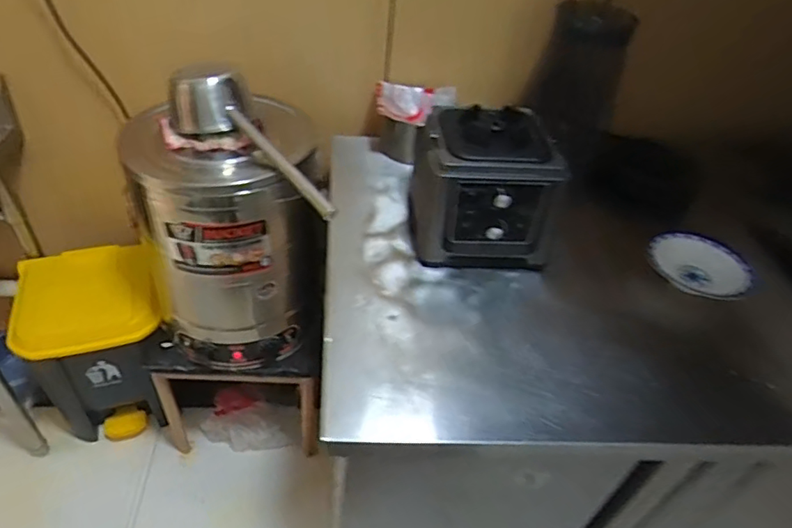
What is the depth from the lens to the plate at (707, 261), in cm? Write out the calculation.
Edge pixels: (647, 248), (754, 283)
Real span parallel to the image plane ~ 20.1 cm
Apparent span = sqrt((754 - 647)**2 + (283 - 248)**2) = 113 px
Focal length ~ 540 px
Distance = focal length * real span / apparent span = 540 * 20.1 / 113 = 96.1 cm
